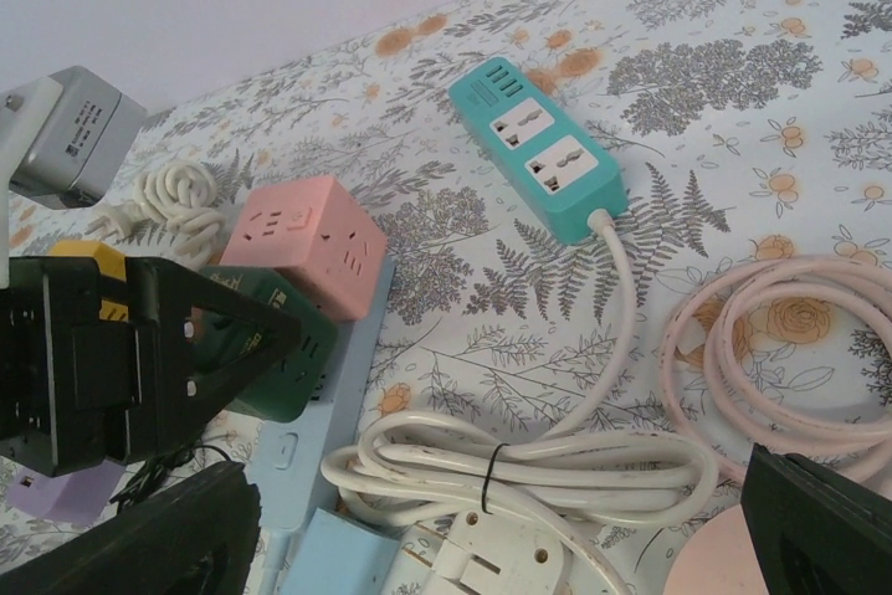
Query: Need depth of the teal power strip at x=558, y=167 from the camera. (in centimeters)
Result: approx. 31.0 cm
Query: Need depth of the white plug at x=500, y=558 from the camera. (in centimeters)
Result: approx. 22.9 cm
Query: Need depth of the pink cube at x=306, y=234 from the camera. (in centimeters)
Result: approx. 27.0 cm
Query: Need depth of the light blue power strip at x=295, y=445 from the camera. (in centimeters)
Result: approx. 28.1 cm
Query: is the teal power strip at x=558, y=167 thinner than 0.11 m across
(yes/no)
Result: yes
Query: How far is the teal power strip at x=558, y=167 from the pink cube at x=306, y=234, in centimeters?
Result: approx. 14.5 cm
